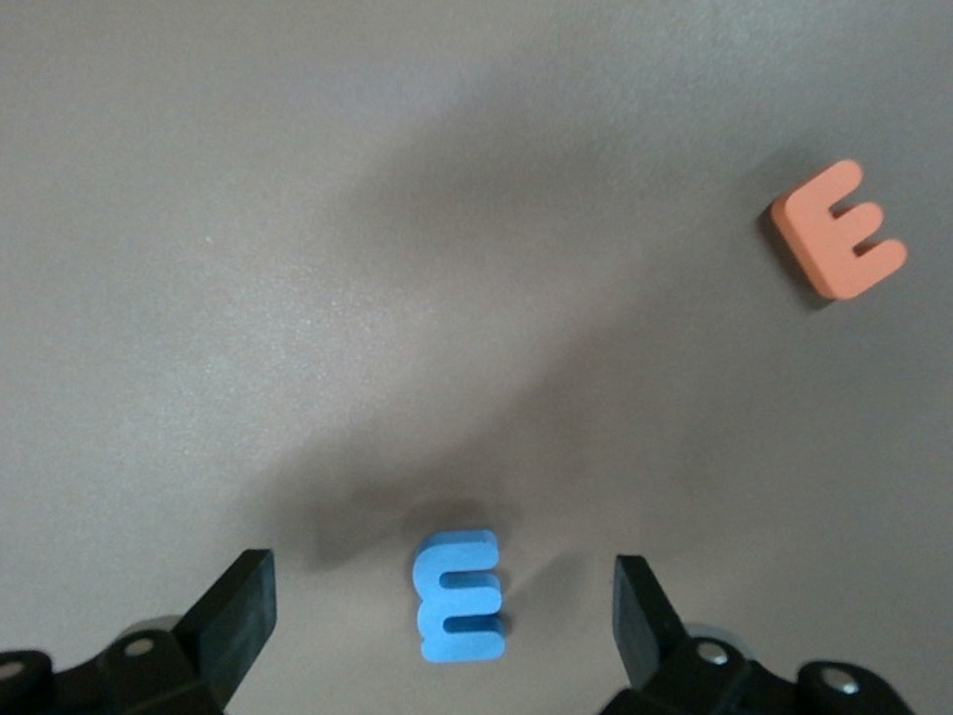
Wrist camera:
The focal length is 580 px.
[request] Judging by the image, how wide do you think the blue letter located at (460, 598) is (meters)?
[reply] 0.02 m.
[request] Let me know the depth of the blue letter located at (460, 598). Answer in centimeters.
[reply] 16 cm.
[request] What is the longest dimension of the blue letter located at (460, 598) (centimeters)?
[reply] 4 cm.
